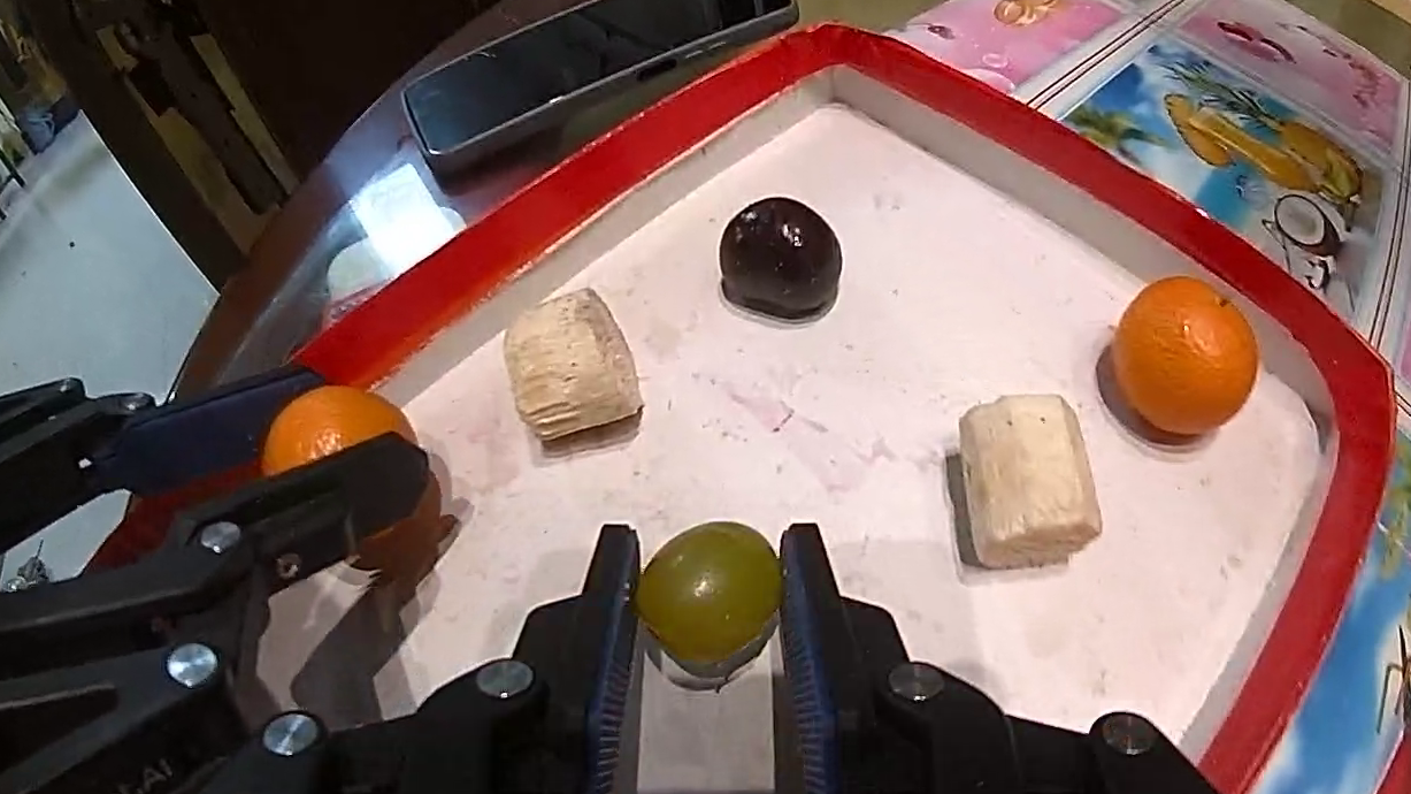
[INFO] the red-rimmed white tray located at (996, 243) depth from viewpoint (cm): 18.3
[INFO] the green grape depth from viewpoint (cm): 11.1
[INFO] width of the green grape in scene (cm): 2.5
